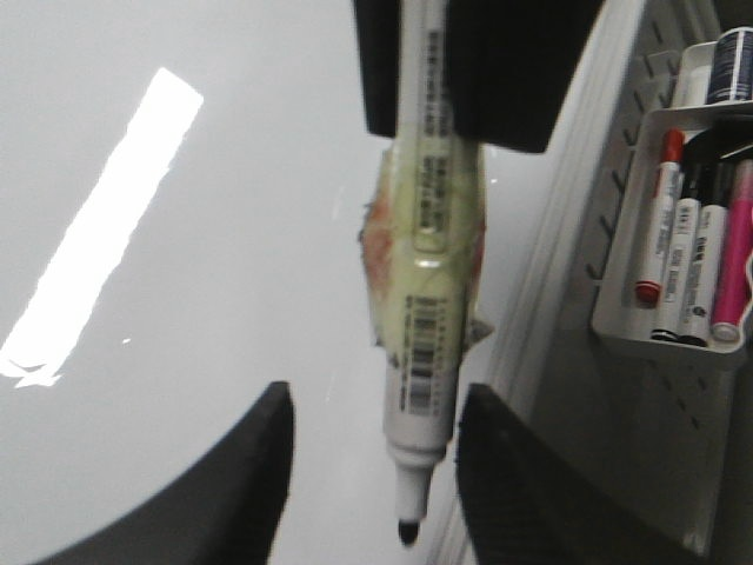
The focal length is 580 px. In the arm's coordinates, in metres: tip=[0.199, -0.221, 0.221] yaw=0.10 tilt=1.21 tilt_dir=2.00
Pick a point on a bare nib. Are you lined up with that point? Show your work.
Bare nib: pixel (408, 530)
Spot straight below the gripper: (379, 426)
Offset right in the image ≈ -0.009 m (measured in the arm's xy plane; from this camera angle, the point appears right of the landing spot)
Offset up in the image ≈ -0.012 m
Image right, in the arm's axes = (cos(yaw), sin(yaw)) = (cos(0.10), sin(0.10)) = (0.995, 0.100)
Image up, in the arm's axes = (-sin(yaw), cos(yaw)) = (-0.100, 0.995)
Move = offset right × image right + offset up × image up = -0.009 × (0.995, 0.100) + (-0.012) × (-0.100, 0.995) = (-0.008, -0.013) m
Target = tip + move = (0.199, -0.221) + (-0.008, -0.013) = (0.191, -0.234) m
Distance to move = √((-0.008)² + (-0.013)²) = 0.015 m
Lined up (within 0.02 m)? 0.015 < 0.02, so yes
